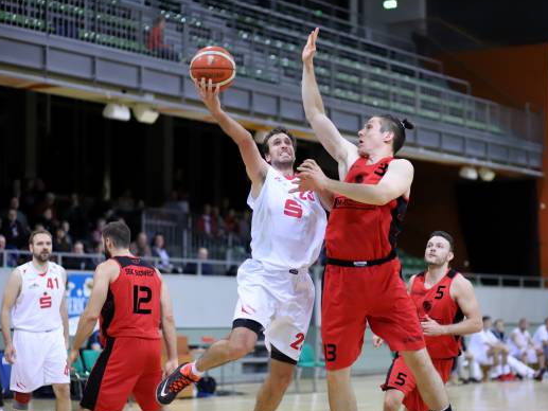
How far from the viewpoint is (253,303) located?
7.15 metres

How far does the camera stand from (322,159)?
27.2 metres

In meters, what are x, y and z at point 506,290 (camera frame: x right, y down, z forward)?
(6.11, 2.25, 26.46)

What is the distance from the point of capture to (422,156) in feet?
82.9

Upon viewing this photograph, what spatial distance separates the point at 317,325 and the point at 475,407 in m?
6.26

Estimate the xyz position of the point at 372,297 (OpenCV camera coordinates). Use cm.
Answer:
(64, 59, 651)

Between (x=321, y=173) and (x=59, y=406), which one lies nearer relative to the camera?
(x=321, y=173)

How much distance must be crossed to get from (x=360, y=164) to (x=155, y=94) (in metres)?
12.3

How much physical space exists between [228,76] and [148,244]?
1291 centimetres

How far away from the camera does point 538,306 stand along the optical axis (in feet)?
91.0

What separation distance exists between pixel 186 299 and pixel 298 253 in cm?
1128

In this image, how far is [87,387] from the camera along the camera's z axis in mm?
7467

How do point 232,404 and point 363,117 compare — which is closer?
point 232,404

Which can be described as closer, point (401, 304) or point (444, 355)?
point (401, 304)

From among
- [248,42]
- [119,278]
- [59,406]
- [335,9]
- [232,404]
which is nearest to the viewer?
[119,278]

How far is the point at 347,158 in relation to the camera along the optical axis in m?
6.87

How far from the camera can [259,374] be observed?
19561 mm

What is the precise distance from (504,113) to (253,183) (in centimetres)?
2181

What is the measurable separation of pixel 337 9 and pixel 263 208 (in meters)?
20.4

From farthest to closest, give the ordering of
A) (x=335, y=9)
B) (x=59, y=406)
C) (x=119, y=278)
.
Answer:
(x=335, y=9)
(x=59, y=406)
(x=119, y=278)

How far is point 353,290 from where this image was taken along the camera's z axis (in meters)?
6.51

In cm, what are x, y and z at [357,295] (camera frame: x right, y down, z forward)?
(54, 58, 651)

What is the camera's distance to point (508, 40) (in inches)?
1191
